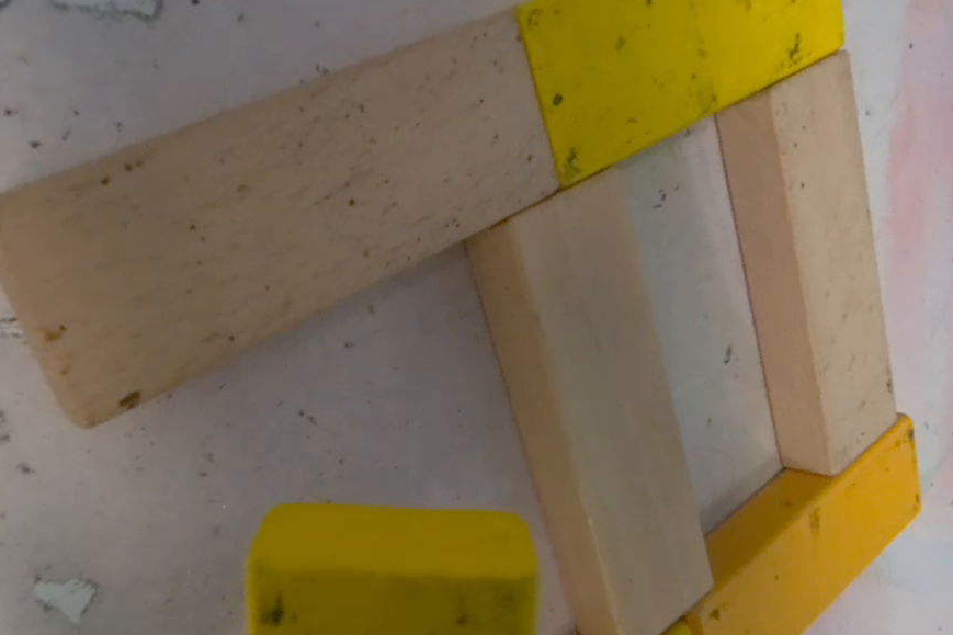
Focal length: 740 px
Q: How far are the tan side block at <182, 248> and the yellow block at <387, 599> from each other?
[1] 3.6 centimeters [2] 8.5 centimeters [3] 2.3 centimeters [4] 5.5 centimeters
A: [4]
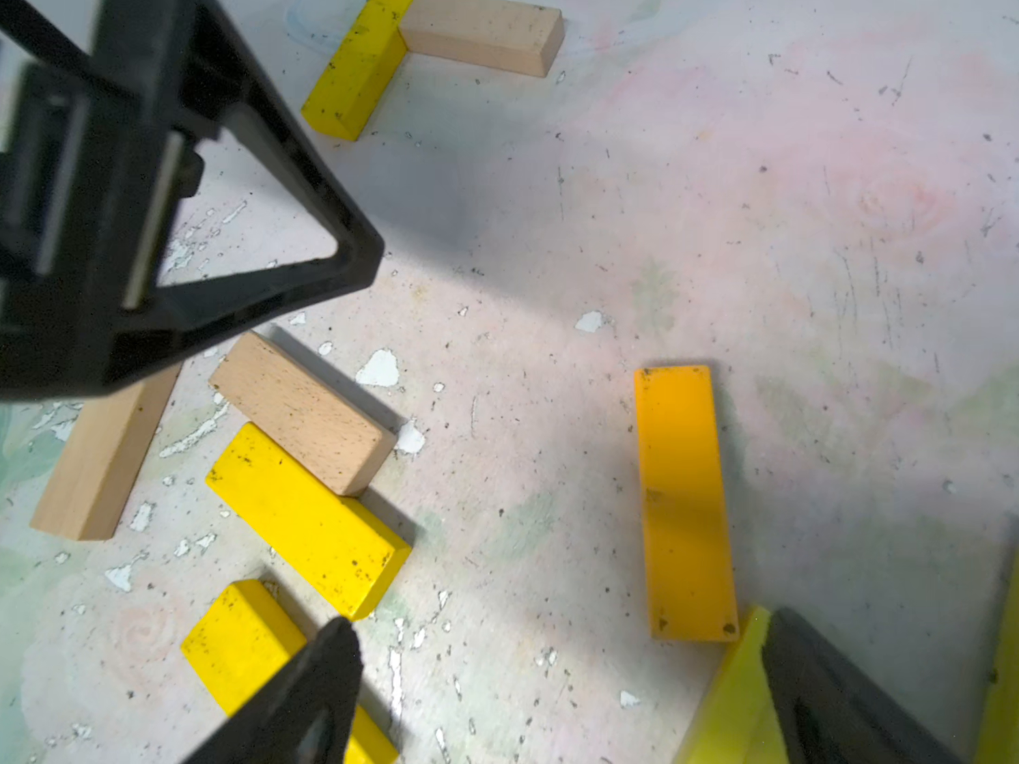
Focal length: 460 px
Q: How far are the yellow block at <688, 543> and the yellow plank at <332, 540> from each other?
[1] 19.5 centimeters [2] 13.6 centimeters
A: [2]
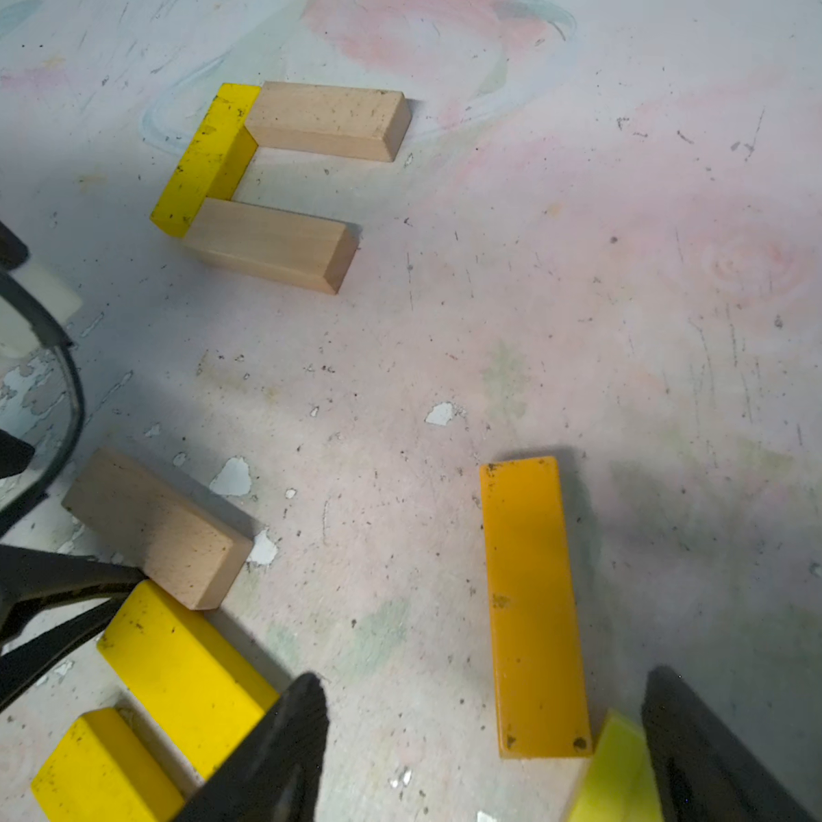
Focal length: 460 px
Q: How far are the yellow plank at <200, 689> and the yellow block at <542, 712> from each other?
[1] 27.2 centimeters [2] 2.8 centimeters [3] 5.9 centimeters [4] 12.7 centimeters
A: [4]
